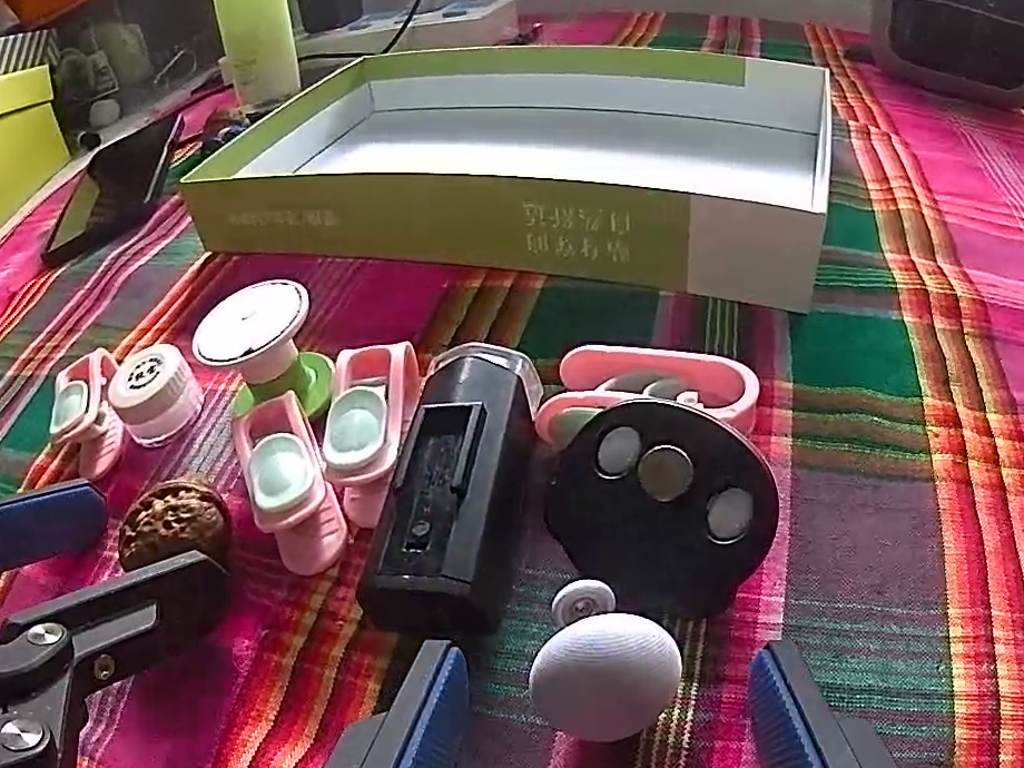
Does the white egg-shaped knob measure narrower than 1.4 inches?
[A] Yes
[B] No
Answer: A
Work out the camera-relative left/right, up/down and forward/back move that takes the white egg-shaped knob @ column 604, row 672 to the spot where the small heater @ column 964, row 2 is.
[A] 8.7 inches left, 12.8 inches up and 7.4 inches forward
[B] 8.7 inches right, 12.8 inches up and 7.4 inches forward
[C] 8.7 inches left, 12.8 inches down and 7.4 inches forward
[D] 8.7 inches right, 12.8 inches down and 7.4 inches forward
Answer: B
